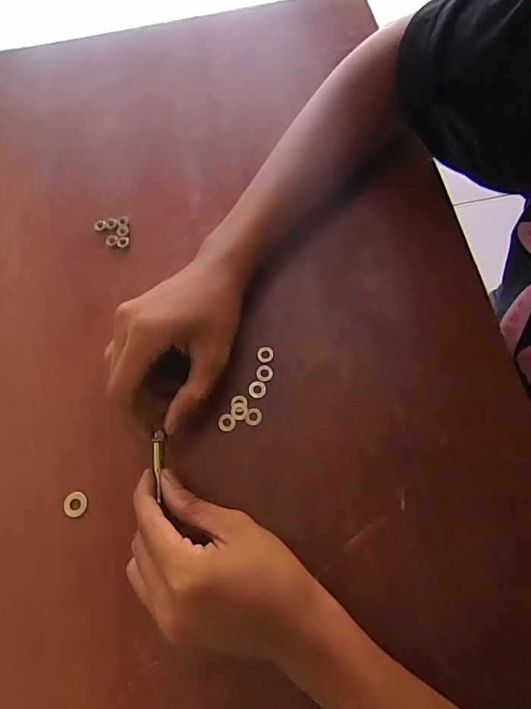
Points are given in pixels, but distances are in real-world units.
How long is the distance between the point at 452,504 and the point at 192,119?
0.418 m

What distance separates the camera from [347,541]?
0.297 metres

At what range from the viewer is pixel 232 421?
32.8cm

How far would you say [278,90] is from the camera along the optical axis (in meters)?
0.447

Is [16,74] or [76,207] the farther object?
[16,74]

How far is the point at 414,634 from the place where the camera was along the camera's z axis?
0.274m

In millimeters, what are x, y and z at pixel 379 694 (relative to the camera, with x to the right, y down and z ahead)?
(62, 186, 234)

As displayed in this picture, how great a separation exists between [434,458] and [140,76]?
448 millimetres

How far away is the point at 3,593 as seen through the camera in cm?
30.0

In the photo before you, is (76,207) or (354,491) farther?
(76,207)

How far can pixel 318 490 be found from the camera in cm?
31.1

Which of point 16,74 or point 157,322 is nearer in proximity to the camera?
point 157,322

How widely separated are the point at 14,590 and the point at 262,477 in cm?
18.9

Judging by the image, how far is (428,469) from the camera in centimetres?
31.3

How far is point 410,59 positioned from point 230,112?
0.616ft

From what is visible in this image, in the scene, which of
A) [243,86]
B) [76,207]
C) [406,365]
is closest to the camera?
[406,365]

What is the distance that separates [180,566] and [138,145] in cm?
37.4

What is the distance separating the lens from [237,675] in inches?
11.02

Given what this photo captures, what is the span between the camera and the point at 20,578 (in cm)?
30.2

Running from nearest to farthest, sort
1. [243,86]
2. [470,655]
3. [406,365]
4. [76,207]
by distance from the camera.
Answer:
[470,655]
[406,365]
[76,207]
[243,86]

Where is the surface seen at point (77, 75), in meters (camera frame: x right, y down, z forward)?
(-0.191, -0.284, 0.436)

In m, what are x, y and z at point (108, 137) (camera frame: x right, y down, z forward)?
(-0.155, -0.214, 0.423)

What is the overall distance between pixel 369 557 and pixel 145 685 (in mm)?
170
